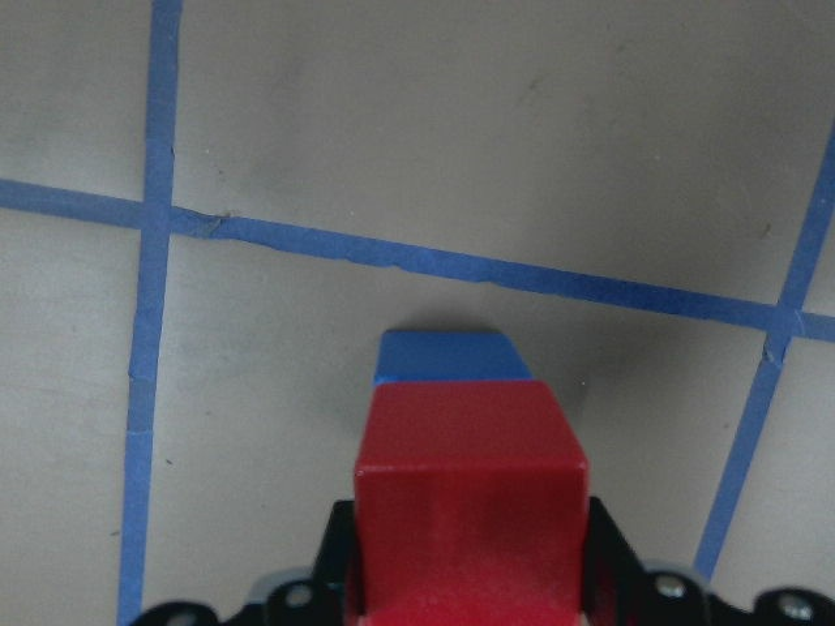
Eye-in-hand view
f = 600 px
Question: I need to center on the blue block at (412, 355). Shift left or right?
A) left B) right
Answer: A

Question: How far forward is the blue block at (412, 355), measured from the fingertips along where the gripper points?
A) 80 mm B) 26 mm C) 46 mm D) 139 mm
Answer: C

Question: Fingertips: closer than 20 mm to the red block at (471, 479)?
A) Yes B) No
Answer: B

Question: vertical offset, wrist-cam image, gripper line to the blue block at (412, 355)
A) down: 41 mm B) up: 41 mm
Answer: B

